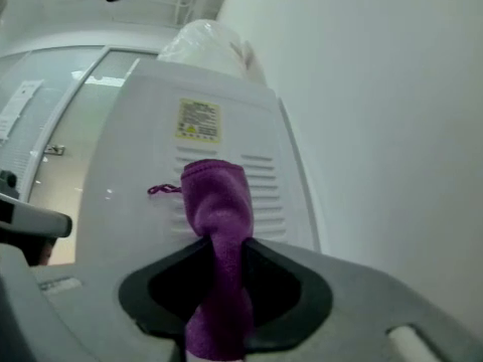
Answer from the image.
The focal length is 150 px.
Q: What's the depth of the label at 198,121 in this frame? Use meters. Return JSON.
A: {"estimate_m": 0.192}
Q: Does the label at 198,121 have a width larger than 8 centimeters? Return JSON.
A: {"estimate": false}
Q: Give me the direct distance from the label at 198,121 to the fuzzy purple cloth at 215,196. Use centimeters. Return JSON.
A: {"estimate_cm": 12.1}
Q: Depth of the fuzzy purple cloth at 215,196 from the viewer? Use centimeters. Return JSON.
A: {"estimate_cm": 10.5}
